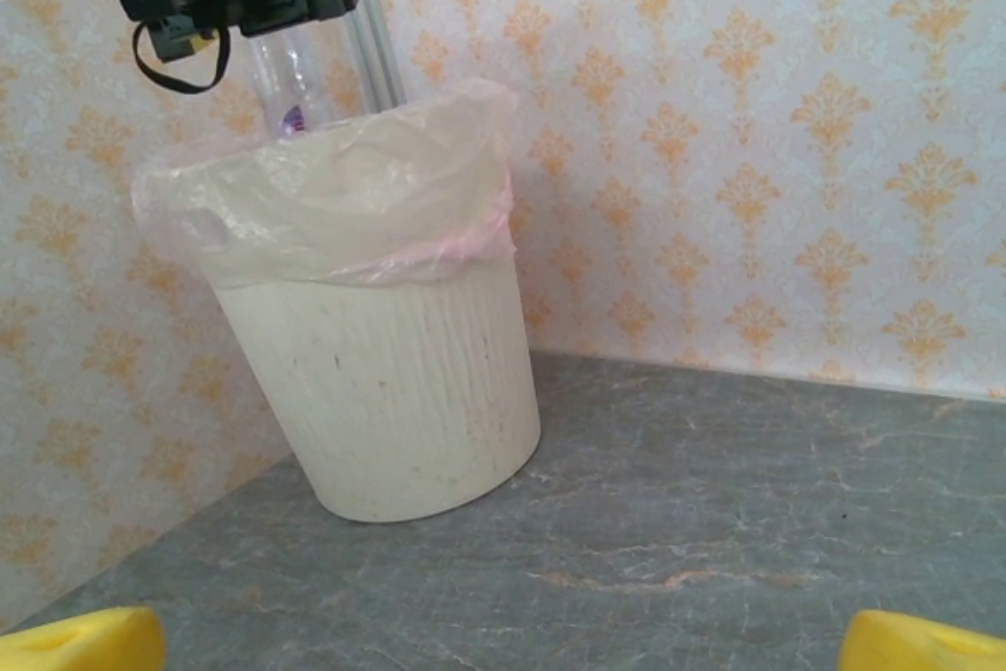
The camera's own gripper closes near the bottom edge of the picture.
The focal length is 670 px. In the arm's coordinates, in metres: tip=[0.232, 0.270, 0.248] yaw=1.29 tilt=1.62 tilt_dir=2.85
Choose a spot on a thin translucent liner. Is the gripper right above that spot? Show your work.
Thin translucent liner: pixel (357, 175)
Spot straight below the gripper: below the picture
Offset right in the picture ≈ -0.081 m
Offset up in the picture ≈ 0.365 m
Picture right, in the arm's axes = (cos(yaw), sin(yaw)) = (cos(1.29), sin(1.29)) = (0.277, 0.961)
Picture up, in the arm's axes = (-sin(yaw), cos(yaw)) = (-0.961, 0.277)
Move = offset right × picture right + offset up × picture up = -0.081 × (0.277, 0.961) + 0.365 × (-0.961, 0.277) = (-0.373, 0.023) m
New position = tip + move = (0.232, 0.270) + (-0.373, 0.023) = (-0.141, 0.293) m
Distance to move = √((-0.373)² + 0.023²) = 0.374 m
Lined up (within 0.02 m)? 0.374 ≥ 0.02, so no
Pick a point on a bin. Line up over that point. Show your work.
Bin: pixel (383, 380)
Spot straight below the gripper: below the picture
Offset right in the picture ≈ -0.111 m
Offset up in the picture ≈ 0.377 m
Picture right, in the arm's axes = (cos(yaw), sin(yaw)) = (cos(1.29), sin(1.29)) = (0.277, 0.961)
Picture up, in the arm's axes = (-sin(yaw), cos(yaw)) = (-0.961, 0.277)
Move = offset right × picture right + offset up × picture up = -0.111 × (0.277, 0.961) + 0.377 × (-0.961, 0.277) = (-0.393, -0.002) m
New position = tip + move = (0.232, 0.270) + (-0.393, -0.002) = (-0.161, 0.268) m
Distance to move = √((-0.393)² + (-0.002)²) = 0.393 m
Lined up before the move (within 0.02 m)? 0.393 ≥ 0.02, so no
